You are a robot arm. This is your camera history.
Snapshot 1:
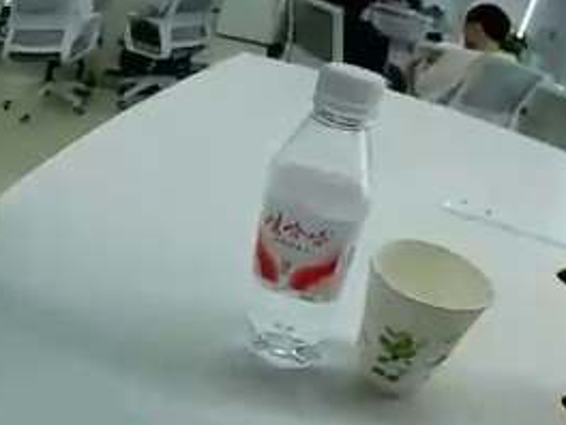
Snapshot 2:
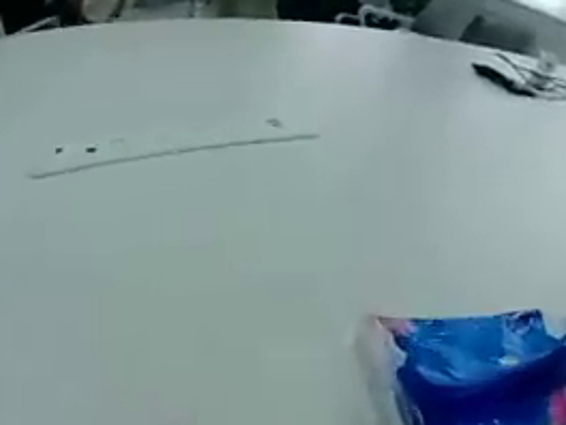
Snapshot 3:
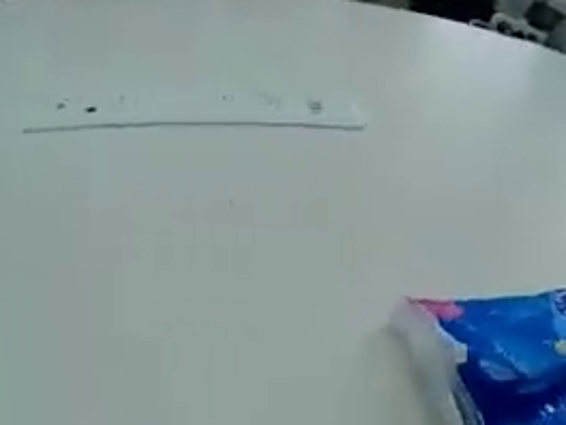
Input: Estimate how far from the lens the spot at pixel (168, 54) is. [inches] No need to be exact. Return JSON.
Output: {"answer_in": 19}
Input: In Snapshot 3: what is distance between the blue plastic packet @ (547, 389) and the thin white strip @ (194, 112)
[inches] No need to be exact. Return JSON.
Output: {"answer_in": 13}
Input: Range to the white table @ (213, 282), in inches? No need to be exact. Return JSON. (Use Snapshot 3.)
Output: {"answer_in": 9}
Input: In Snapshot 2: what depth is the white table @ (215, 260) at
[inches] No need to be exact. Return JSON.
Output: {"answer_in": 12}
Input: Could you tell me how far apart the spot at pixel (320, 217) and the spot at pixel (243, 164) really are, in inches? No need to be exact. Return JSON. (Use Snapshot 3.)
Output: {"answer_in": 3}
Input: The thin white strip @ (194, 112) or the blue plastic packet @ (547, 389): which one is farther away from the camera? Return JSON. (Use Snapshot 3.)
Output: {"answer": "thin white strip"}
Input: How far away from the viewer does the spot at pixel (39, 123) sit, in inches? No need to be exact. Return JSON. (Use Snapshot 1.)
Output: {"answer_in": 92}
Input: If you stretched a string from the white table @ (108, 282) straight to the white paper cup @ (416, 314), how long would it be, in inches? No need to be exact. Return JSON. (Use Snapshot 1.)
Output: {"answer_in": 9}
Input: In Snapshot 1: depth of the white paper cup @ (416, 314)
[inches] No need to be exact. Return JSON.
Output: {"answer_in": 9}
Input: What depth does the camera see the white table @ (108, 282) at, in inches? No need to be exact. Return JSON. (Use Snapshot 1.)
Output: {"answer_in": 12}
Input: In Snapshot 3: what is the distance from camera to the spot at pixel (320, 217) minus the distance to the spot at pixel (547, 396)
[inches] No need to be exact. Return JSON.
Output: {"answer_in": 4}
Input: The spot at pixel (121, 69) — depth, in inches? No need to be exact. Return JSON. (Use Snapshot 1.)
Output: {"answer_in": 125}
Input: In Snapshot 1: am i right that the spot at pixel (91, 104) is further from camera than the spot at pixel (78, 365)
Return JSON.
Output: {"answer": true}
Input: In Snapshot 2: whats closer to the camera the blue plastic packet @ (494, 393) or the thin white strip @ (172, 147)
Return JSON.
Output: {"answer": "blue plastic packet"}
